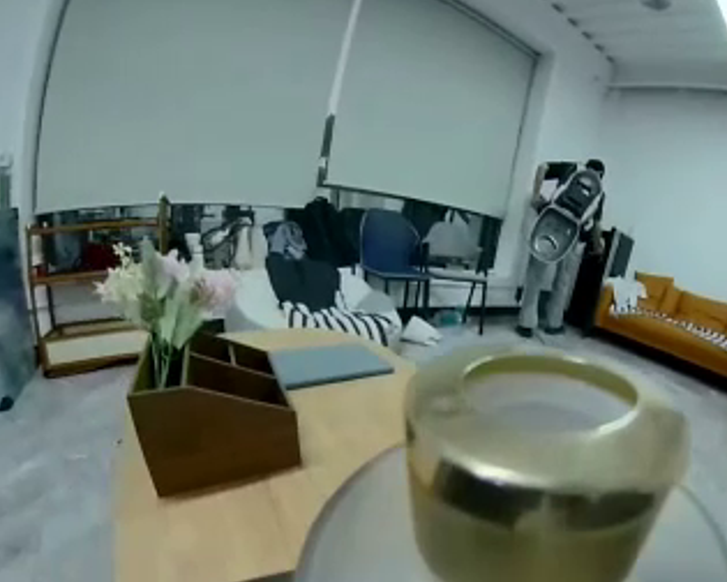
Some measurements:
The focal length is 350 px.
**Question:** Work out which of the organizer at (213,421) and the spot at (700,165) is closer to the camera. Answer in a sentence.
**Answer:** It looks like the organizer at (213,421) is nearer.

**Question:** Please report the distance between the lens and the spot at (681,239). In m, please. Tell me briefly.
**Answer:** Roughly 2.23 metres from the viewpoint.

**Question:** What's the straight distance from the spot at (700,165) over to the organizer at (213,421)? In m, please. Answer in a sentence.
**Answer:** It comes to 3.63 metres.

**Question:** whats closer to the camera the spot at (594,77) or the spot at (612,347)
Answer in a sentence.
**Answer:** The spot at (612,347) is in front.

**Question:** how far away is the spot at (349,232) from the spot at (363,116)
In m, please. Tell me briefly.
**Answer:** 0.78 metres or so.

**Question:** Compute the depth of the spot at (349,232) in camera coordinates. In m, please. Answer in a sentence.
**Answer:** It's about 2.50 metres away.

